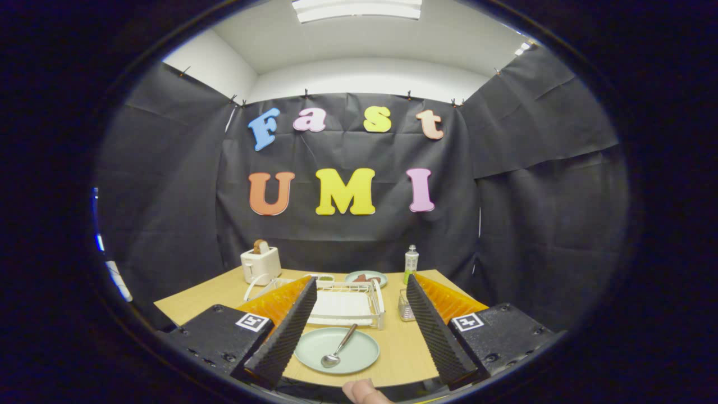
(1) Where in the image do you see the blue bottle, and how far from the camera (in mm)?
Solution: No blue bottle in view
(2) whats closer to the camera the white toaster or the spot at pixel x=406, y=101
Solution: white toaster
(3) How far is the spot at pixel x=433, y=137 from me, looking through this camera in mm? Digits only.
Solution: 1119
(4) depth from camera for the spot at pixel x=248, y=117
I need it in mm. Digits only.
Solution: 1047
